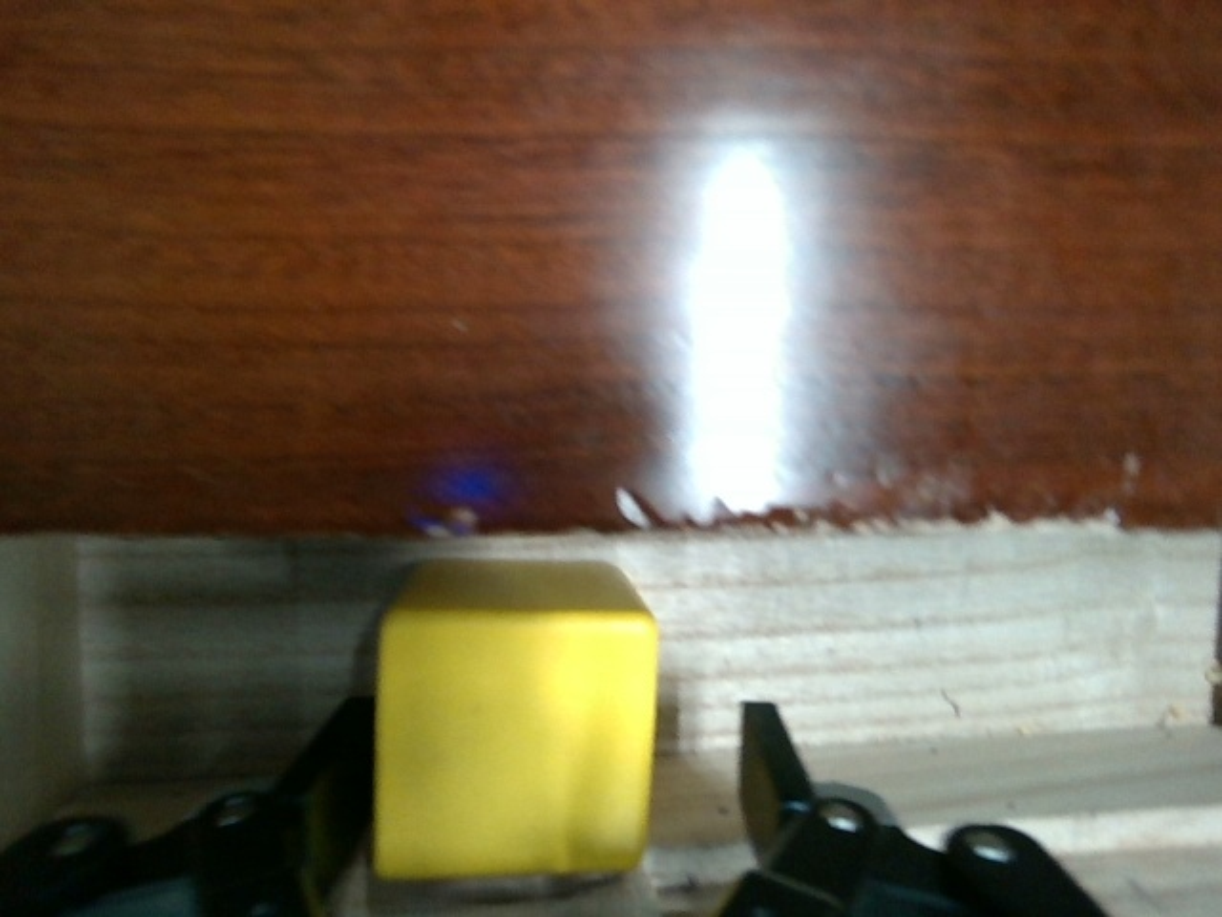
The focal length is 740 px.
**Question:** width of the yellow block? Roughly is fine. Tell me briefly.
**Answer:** For the yellow block, the width is 5 centimeters.

